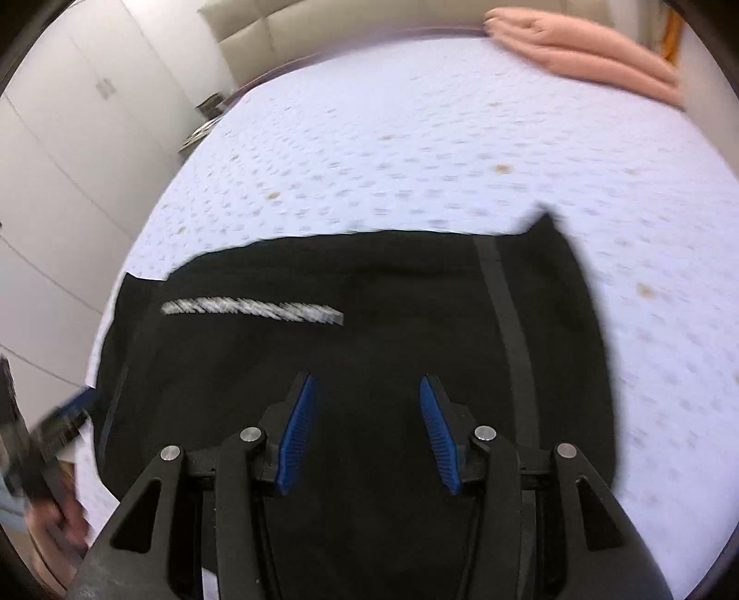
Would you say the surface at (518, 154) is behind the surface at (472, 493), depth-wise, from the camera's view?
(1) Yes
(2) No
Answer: (1) Yes
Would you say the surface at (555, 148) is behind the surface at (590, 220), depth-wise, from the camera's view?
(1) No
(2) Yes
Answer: (2) Yes
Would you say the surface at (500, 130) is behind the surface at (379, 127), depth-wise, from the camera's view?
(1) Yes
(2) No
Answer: (2) No
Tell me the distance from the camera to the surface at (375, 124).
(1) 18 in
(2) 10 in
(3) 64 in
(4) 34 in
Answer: (1) 18 in
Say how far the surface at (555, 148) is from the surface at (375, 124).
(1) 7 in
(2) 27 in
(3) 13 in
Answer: (3) 13 in
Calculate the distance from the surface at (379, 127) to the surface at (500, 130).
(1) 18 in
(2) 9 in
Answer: (2) 9 in
